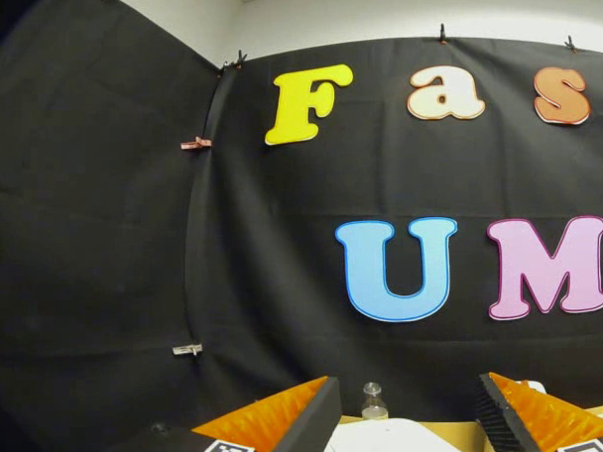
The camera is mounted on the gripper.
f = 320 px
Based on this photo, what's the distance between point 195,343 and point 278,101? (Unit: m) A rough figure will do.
approx 0.97 meters
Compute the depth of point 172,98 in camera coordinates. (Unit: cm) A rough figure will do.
99 centimeters or so.
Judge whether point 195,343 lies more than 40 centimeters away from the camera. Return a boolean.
True
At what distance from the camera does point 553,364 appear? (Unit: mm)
I'd say 572 millimeters.
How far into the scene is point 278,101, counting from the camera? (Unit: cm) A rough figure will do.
Close to 107 centimeters.
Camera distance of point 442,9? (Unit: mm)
The depth is 938 millimeters.
